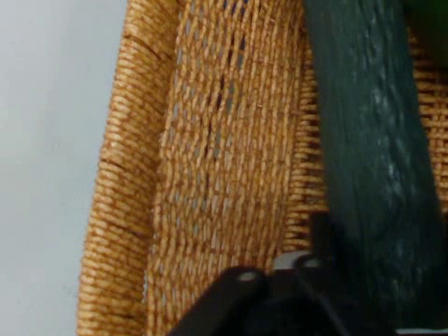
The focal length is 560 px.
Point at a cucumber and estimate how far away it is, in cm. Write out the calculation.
Location: (383, 200)
Opposite edges: (322, 146), (424, 132)
Apparent size = sqrt((424 - 322)**2 + (146 - 132)**2) = 103 px
Physical size ~ 3.2 cm
Distance = focal length * physical size / apparent size = 560 * 3.2 / 103 = 17.4 cm
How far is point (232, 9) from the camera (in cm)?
24.1
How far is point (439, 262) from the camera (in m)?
0.169
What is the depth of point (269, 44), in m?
0.248
